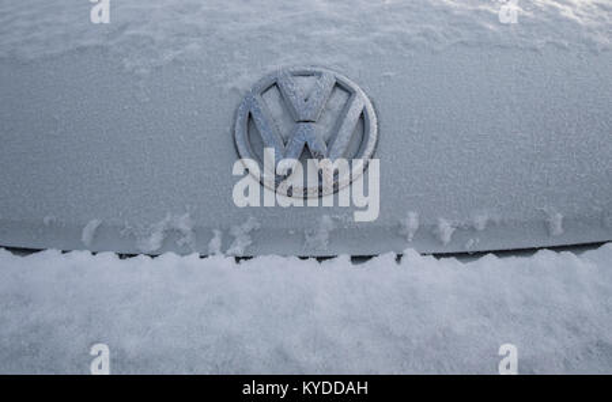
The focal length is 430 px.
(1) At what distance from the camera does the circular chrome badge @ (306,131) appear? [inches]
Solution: 12.8 inches
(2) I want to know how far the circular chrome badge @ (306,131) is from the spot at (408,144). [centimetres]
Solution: 7.9 centimetres
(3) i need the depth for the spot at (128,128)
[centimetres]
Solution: 34.5 centimetres
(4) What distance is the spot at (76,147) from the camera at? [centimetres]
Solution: 34.5 centimetres
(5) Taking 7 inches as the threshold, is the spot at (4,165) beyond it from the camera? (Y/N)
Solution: Y
